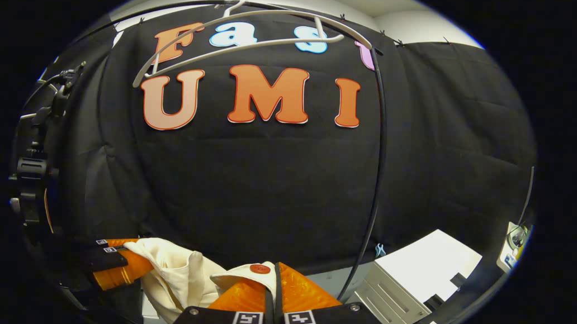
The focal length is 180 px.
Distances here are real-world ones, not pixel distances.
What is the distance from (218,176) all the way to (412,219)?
1419 mm

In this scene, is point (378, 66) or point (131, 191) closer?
point (378, 66)

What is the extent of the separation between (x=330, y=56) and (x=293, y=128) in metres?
0.56

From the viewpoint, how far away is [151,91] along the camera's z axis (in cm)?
60.1

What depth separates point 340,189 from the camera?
101.2 centimetres

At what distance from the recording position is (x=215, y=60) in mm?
675

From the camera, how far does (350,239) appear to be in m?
1.10

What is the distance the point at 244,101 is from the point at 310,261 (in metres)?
1.19

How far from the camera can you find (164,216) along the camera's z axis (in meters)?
0.77

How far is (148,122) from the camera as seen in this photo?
0.64 m

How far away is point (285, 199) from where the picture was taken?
93.9 cm

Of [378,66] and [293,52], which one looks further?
[293,52]

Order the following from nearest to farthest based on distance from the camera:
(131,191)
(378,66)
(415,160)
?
(378,66)
(131,191)
(415,160)

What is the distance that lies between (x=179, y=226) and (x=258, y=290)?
0.96 m

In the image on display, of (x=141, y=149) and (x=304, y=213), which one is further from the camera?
(x=304, y=213)

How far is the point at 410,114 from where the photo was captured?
109.9 cm

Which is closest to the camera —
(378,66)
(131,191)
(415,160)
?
(378,66)

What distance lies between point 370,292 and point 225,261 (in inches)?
34.73

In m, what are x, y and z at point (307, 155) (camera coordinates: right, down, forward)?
(0.101, -0.042, 0.926)

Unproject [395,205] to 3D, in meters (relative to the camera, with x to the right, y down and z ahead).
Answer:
(0.794, 0.332, 1.116)

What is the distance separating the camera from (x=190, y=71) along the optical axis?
64.4 centimetres

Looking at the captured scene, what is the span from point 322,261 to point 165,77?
1577 mm

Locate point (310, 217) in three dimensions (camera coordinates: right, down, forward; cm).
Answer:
(13.4, 35.9, 98.9)
